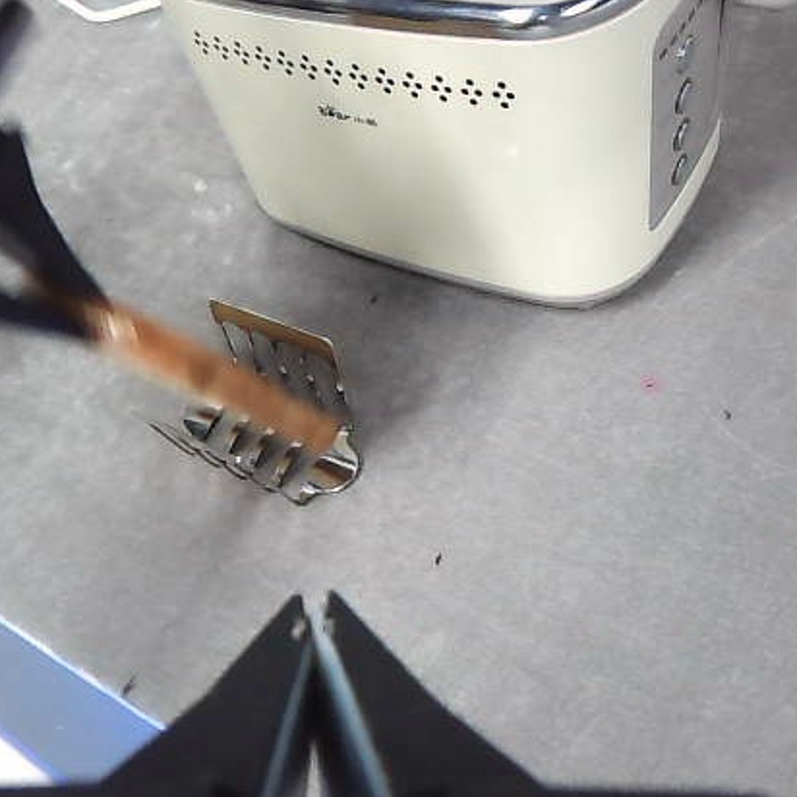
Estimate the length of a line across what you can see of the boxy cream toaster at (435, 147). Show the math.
Real size ≈ 24.8 cm
Opposite edges: (231, 147), (718, 147)
Size in pixels = 718 - 231 = 487 px
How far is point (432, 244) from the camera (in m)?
0.448
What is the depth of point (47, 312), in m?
0.302
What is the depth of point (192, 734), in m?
0.088
